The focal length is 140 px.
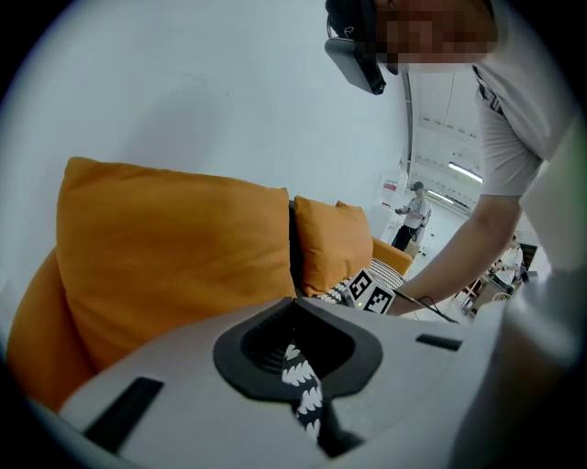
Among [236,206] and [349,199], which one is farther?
[349,199]

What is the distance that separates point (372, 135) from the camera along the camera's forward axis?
0.943 metres

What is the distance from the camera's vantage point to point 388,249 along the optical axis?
1099 mm

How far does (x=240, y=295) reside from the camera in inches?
9.57

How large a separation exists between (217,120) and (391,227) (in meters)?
1.935

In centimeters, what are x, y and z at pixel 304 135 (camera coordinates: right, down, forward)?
(4.8, -42.4, 51.7)

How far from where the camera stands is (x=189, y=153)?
28.4 centimetres

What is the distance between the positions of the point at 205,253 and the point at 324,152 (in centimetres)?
70.7

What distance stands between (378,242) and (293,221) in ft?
3.304

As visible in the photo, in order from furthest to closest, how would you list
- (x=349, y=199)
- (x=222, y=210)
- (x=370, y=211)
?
(x=370, y=211)
(x=349, y=199)
(x=222, y=210)

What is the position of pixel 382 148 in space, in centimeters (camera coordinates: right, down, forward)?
(99.3, -93.7, 121.9)

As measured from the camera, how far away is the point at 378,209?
1.505 metres

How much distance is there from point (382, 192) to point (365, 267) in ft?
4.226

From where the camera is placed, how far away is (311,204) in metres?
0.523

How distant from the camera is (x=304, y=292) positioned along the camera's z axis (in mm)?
485

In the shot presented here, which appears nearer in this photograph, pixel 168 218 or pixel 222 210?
pixel 168 218

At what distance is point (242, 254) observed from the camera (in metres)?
0.257
